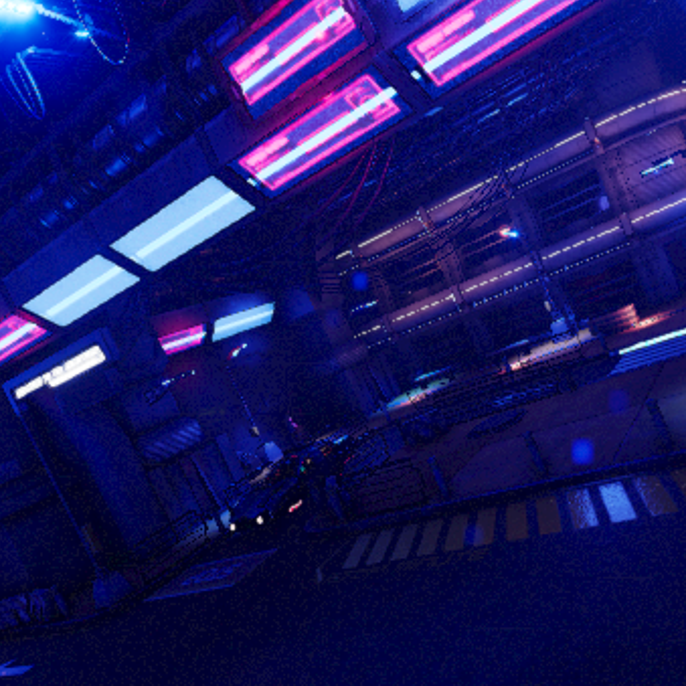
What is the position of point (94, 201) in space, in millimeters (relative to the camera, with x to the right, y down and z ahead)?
(-6530, -3827, 19204)

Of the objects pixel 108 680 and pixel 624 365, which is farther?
pixel 624 365

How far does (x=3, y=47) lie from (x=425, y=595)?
33.0m

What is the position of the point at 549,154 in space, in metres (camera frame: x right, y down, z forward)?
(10.04, -9.03, 30.02)

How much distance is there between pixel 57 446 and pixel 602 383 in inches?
797

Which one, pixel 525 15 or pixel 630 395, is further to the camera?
pixel 630 395

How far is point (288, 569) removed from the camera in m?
16.8

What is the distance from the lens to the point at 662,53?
33192 mm

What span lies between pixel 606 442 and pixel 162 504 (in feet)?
57.9

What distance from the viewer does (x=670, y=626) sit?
741cm

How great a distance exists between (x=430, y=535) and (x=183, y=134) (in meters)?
11.3

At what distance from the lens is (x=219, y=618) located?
1564 centimetres

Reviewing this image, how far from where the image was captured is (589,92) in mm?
28993

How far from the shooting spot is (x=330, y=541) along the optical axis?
17.4 m

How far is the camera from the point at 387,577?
43.3 feet

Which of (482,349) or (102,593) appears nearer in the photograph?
(102,593)

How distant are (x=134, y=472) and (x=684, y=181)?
27.1 meters

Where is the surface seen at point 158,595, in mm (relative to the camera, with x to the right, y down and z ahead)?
(-5151, 7418, 20016)

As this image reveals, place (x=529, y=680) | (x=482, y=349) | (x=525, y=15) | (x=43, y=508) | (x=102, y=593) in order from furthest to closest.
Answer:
(x=482, y=349) → (x=43, y=508) → (x=102, y=593) → (x=525, y=15) → (x=529, y=680)

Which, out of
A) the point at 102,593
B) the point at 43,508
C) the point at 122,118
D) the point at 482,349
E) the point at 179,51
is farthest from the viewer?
the point at 482,349

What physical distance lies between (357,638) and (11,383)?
1406 cm

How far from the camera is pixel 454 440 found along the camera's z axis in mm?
21304

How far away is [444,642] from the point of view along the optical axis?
382 inches
